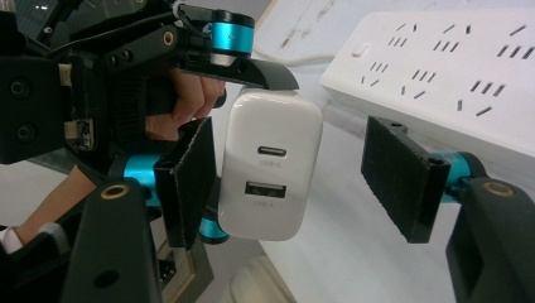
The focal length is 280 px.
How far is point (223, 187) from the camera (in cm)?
8.6
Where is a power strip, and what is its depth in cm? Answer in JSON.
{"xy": [442, 70], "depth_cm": 18.5}
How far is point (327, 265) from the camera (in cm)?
21.2
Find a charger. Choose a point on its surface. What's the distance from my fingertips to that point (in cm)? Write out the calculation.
Where the fingertips would meet: at (288, 167), depth ≈ 11.2 cm
Charger: at (271, 164), depth ≈ 8.2 cm
Ahead = object depth − fingertip depth = 8.2 − 11.2 = -3.0 cm
Right of the fingertips ≈ -0.7 cm
Down from the fingertips ≈ -0.3 cm
Straight-line distance = √(ahead² + right² + down²) = √((-3.0)² + (-0.7)² + (-0.3)²) = 3.1 cm
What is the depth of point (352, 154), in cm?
24.3
